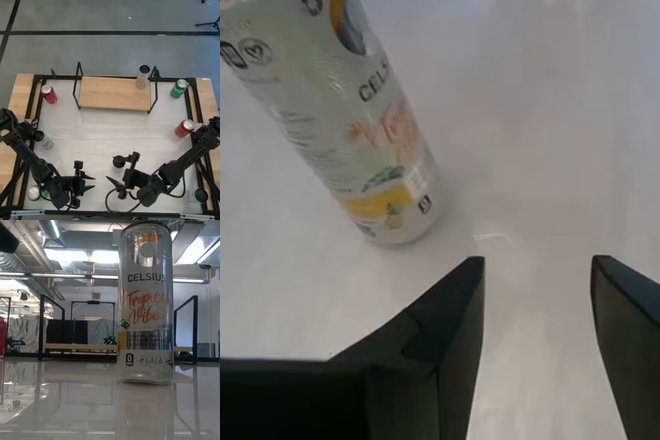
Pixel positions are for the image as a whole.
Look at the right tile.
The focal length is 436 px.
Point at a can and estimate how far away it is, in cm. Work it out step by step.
Pixel: (321, 90)
Edge pixels: (272, 116), (374, 34)
Span in pixels = √((374 − 272)² + (116 − 34)²) = 131 px
Real span ≈ 5.0 cm
Distance from the camera = focal length × real span / span in pixels = 436 × 5.0 / 131 = 16.6 cm
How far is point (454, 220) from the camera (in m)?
0.257
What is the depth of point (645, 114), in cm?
27.4
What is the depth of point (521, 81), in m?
0.320
